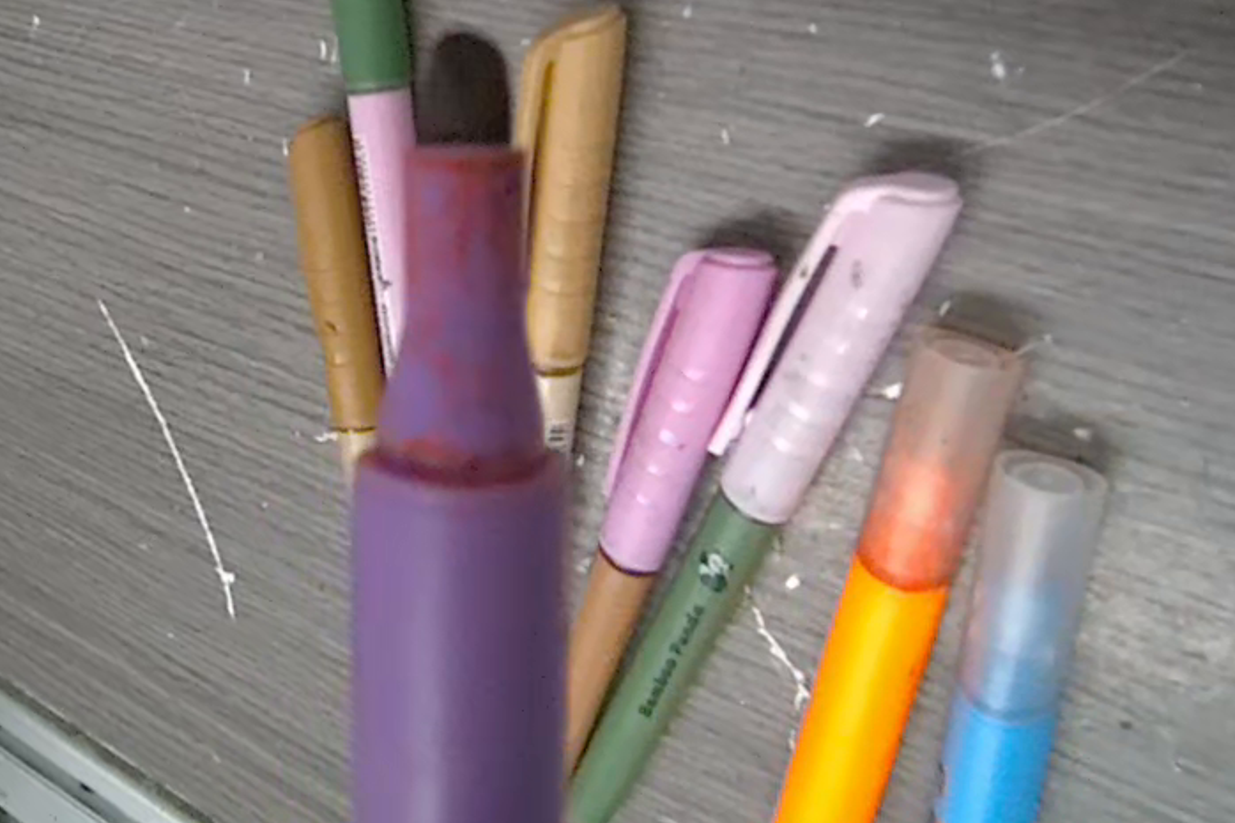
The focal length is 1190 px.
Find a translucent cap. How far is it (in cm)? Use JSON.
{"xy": [1044, 507], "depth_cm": 17.0}
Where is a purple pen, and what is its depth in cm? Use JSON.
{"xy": [453, 484], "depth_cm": 7.1}
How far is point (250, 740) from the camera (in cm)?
30.0
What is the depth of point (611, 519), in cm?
21.2
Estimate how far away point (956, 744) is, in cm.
18.5
